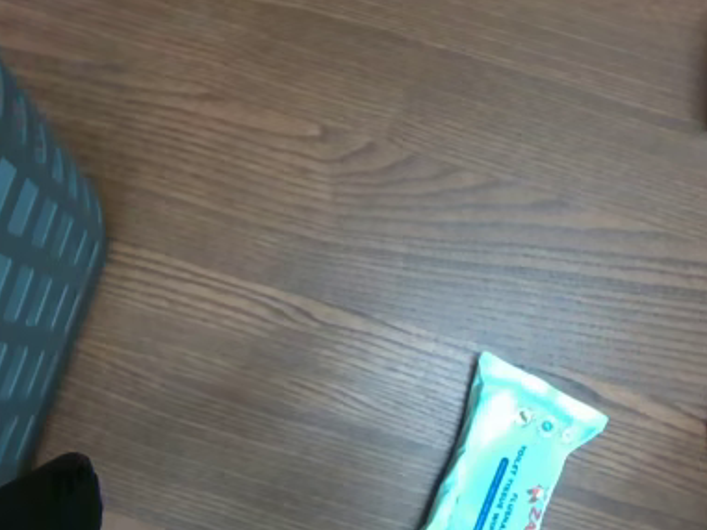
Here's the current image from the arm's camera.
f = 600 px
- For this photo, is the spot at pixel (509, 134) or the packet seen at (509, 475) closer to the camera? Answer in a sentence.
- That would be the packet seen at (509, 475).
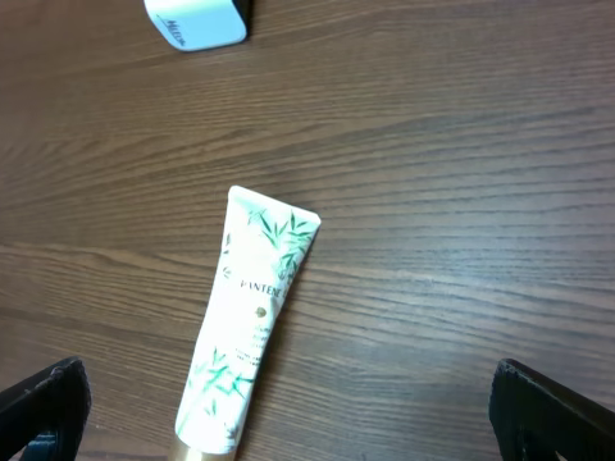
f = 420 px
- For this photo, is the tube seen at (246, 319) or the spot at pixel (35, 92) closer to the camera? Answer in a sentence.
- That would be the tube seen at (246, 319).
